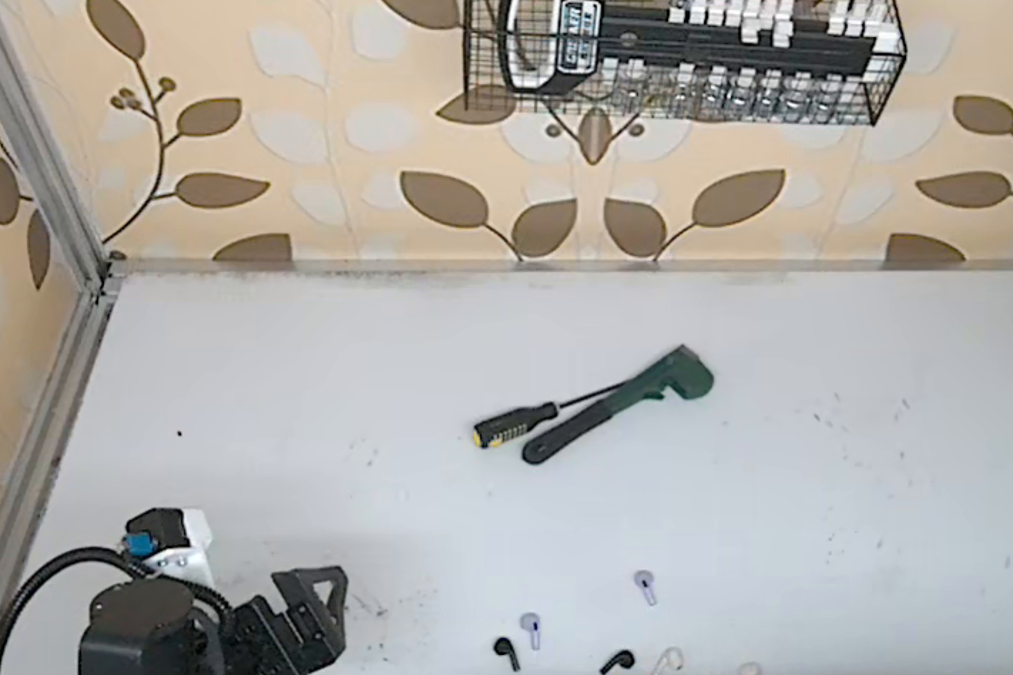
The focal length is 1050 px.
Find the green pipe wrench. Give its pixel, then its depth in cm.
(683, 373), 110.9 cm
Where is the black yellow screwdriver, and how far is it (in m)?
(487, 435), 1.051 m
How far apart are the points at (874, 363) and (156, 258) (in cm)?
83.7
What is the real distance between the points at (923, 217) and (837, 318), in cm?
15.0
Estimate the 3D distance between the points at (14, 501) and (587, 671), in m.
0.620
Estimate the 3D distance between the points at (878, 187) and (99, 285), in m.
0.913
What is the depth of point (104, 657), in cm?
56.3
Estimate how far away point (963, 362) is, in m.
1.132
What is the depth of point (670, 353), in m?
1.128
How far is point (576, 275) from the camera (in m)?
1.246
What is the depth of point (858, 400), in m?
1.106
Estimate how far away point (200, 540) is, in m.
0.712
